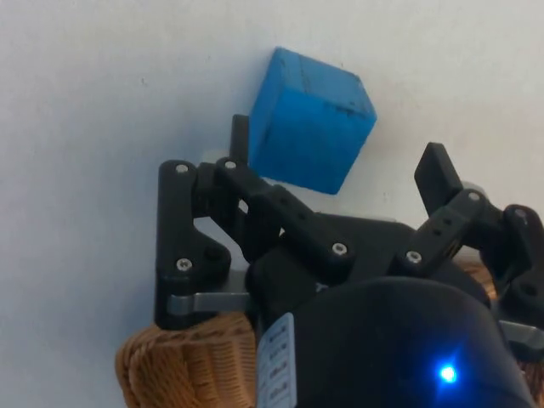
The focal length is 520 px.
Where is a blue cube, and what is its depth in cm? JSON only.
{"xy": [312, 118], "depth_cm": 23.7}
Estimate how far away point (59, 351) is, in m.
0.401
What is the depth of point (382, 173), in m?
0.320
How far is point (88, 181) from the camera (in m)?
0.312
